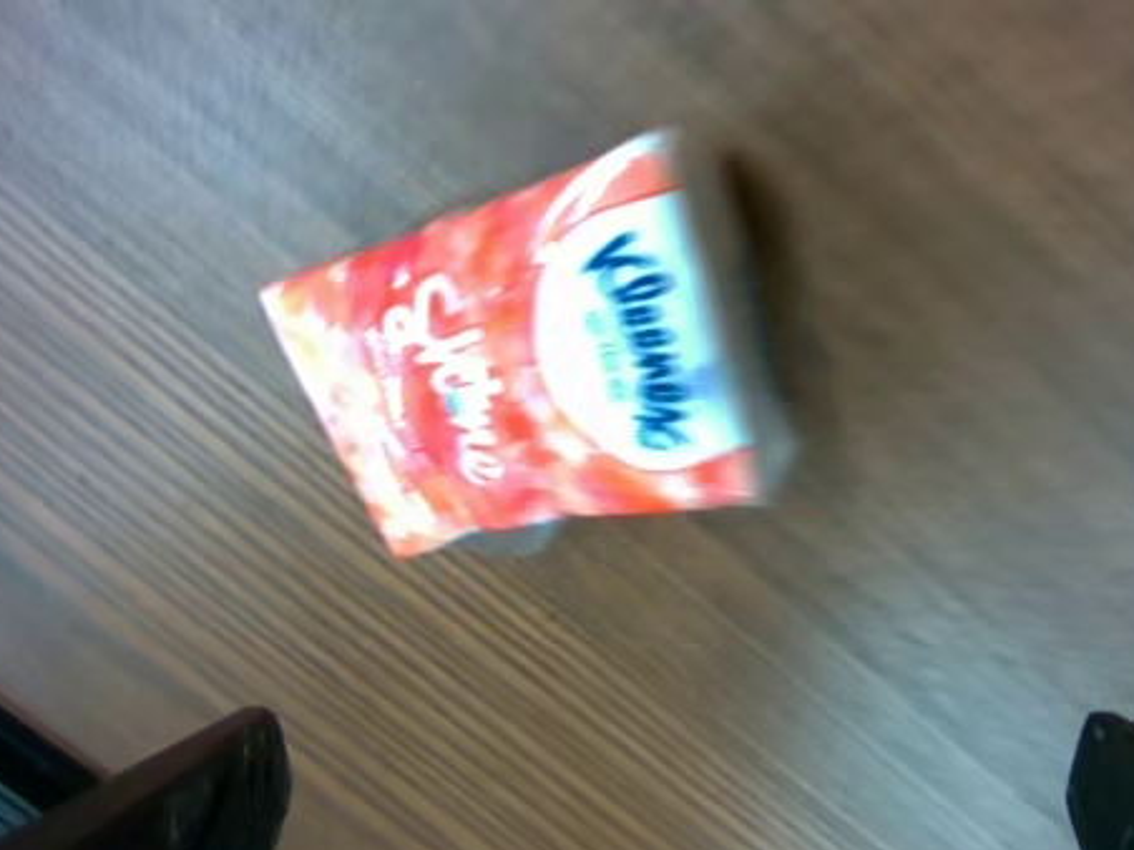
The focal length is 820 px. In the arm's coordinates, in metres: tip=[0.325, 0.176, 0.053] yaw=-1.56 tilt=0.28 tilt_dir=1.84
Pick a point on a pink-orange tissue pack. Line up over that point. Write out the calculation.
Pink-orange tissue pack: at (526, 363)
Going straight down, the gripper lands at: (774, 478)
Gap right in the picture ~ -0.031 m
Gap up in the picture ~ 0.032 m
Picture right, in the arm's axes = (cos(yaw), sin(yaw)) = (cos(-1.56), sin(-1.56)) = (0.011, -1.000)
Picture up, in the arm's axes = (-sin(yaw), cos(yaw)) = (1.000, 0.011)
Move = gap right * picture right + gap up * picture up = -0.031 * (0.011, -1.000) + 0.032 * (1.000, 0.011) = (0.032, 0.031) m
Target = tip + move = (0.325, 0.176) + (0.032, 0.031) = (0.357, 0.207) m
Length of the move = sqrt(0.032**2 + 0.031**2) = 0.045 m
Lined up to begin with (within 0.02 m)? 0.045 >= 0.02, so no
